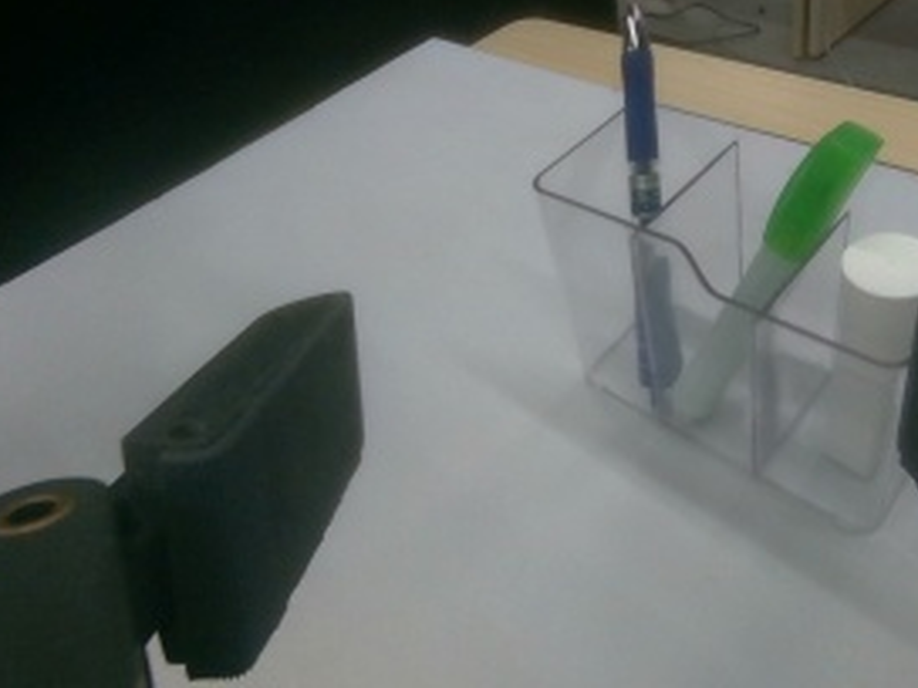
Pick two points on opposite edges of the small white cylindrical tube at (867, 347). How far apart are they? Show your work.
Actual size ~ 6.9 cm
Opposite edges: (834, 455), (903, 233)
Apparent size = sqrt((903 - 834)**2 + (455 - 233)**2) = 232 px
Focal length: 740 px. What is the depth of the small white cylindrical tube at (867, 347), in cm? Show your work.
Depth = focal length * actual size / apparent size = 740 * 6.9 / 232 = 22.0 cm
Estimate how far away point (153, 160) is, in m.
0.819
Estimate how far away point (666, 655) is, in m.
0.225
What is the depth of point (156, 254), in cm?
44.3
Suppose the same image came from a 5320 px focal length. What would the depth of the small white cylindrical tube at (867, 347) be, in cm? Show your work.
Depth = focal length * actual size / apparent size = 5320 * 6.9 / 232 = 158.2 cm
